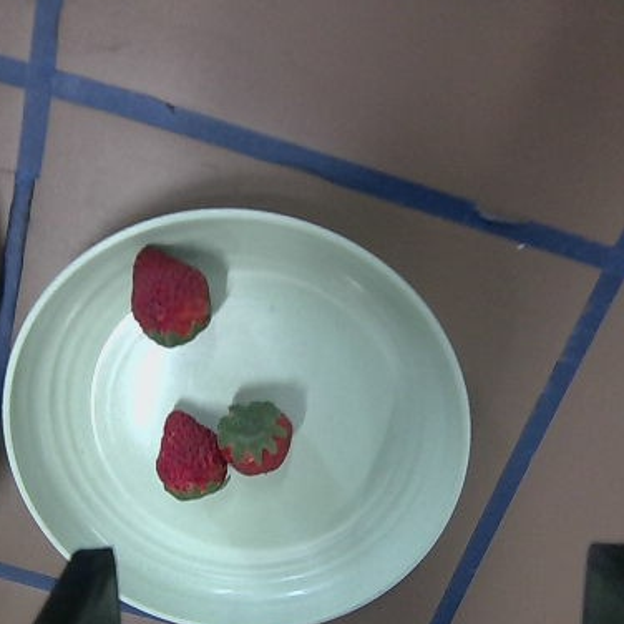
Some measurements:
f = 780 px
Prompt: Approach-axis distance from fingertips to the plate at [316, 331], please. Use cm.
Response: 17.3 cm

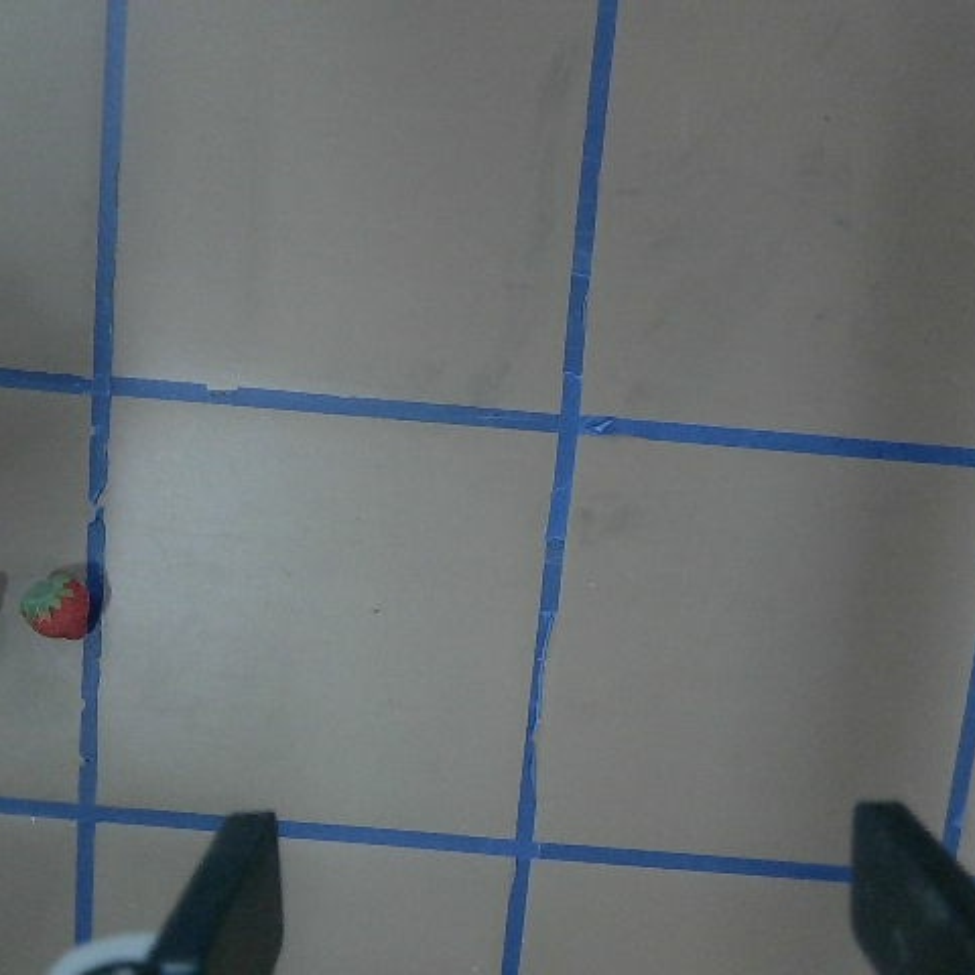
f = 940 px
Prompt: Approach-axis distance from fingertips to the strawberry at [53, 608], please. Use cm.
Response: 31.3 cm

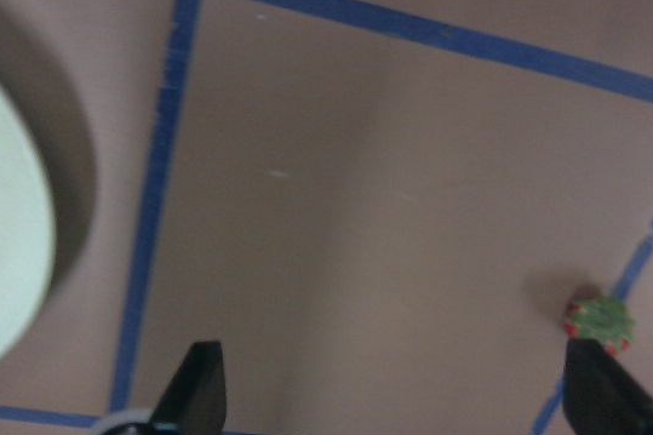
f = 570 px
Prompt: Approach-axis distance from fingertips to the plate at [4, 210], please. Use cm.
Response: 7.5 cm

